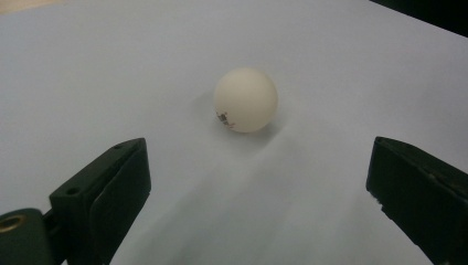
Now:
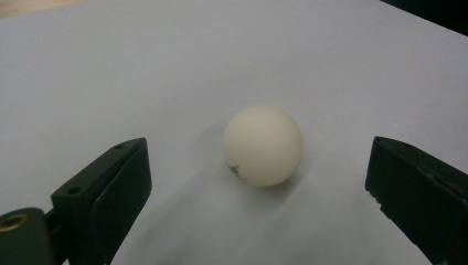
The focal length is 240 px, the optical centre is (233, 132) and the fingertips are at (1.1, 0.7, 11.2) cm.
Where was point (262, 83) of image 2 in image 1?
[247, 59]
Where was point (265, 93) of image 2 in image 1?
[250, 67]
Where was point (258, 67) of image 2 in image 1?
[244, 47]
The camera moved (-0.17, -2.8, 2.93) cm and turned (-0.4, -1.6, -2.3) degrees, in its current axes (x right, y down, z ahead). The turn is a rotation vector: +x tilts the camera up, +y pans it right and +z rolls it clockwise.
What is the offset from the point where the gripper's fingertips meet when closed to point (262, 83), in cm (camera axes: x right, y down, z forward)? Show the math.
Match in image 1: (247, 59)
Lens distortion: small
With the camera's turn undone = (247, 59) rotated by (0.4, 1.6, 2.3) degrees = (257, 58)
Shift in y = 58 - 83 = -25 px
Pixels from centre = 58 - 132 = -74 px
Depth = (focal length × move down - pixels from centre × move ahead) / shift = (240 × (-2.8) - (-74) × 2.93) / (-25) = (-672 - (-216.82)) / (-25) = -455.18 / (-25) = 18.2 cm
Right of the camera = (x - centre x) × depth / focal length = (262 - 233) × 18.2 / 240 = 2.2 cm
Down from the camera = (y - centre y) × depth / focal length = (83 - 132) × 18.2 / 240 = -3.7 cm
Offset = (right, down, depth) - fingertips = (2.2, -3.7, 18.2) - (1.1, 0.7, 11.2) = (1.1, -4.4, 7.0) cm
Between the fingers? no
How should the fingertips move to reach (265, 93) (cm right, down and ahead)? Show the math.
Match in image 1: (250, 67)
Lens distortion: small
With the camera's turn undone = (250, 67) rotated by (0.4, 1.6, 2.3) degrees = (259, 66)
Shift in y = 66 - 93 = -27 px
Pixels from centre = 66 - 132 = -66 px
Depth = (focal length × move down - pixels from centre × move ahead) / shift = (240 × (-2.8) - (-66) × 2.93) / (-27) = (-672 - (-193.38)) / (-27) = -478.62 / (-27) = 17.7 cm
Right of the camera = (x - centre x) × depth / focal length = (265 - 233) × 17.7 / 240 = 2.4 cm
Down from the camera = (y - centre y) × depth / focal length = (93 - 132) × 17.7 / 240 = -2.9 cm
Offset = (right, down, depth) - fingertips = (2.4, -2.9, 17.7) - (1.1, 0.7, 11.2) = (1.3, -3.6, 6.5) cm
Between the fingers? no
